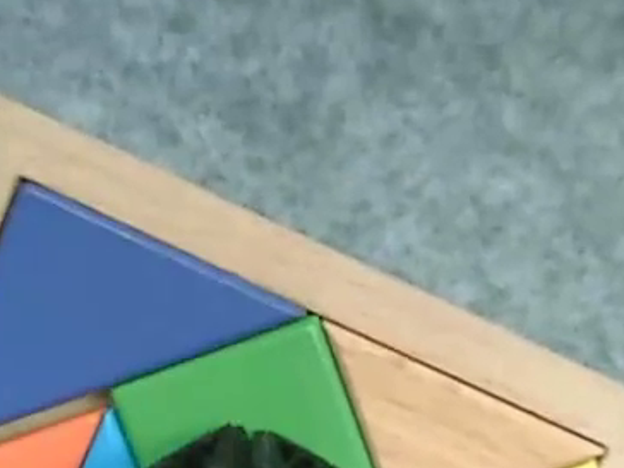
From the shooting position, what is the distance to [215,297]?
4.69 inches

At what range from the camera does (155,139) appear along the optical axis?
0.127 meters

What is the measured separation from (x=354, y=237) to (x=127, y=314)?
3.8 centimetres

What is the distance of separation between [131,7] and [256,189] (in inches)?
1.36

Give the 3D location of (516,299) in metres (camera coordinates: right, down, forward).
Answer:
(0.033, 0.011, 0.125)

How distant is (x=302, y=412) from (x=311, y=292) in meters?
0.019

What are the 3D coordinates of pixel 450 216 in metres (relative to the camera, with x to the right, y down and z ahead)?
(0.022, -0.003, 0.125)

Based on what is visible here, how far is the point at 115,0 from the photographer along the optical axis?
4.98 inches

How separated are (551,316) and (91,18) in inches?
3.46

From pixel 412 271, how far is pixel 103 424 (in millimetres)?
55

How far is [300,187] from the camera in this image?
126 mm

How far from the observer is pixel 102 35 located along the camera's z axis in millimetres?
127

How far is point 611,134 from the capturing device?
0.405ft

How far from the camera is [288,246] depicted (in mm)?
119

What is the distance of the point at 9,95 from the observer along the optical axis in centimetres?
12.8

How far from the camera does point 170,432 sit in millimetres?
119

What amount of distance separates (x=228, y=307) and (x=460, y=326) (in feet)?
0.118

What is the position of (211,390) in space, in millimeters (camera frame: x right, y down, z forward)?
(-16, 24, 118)
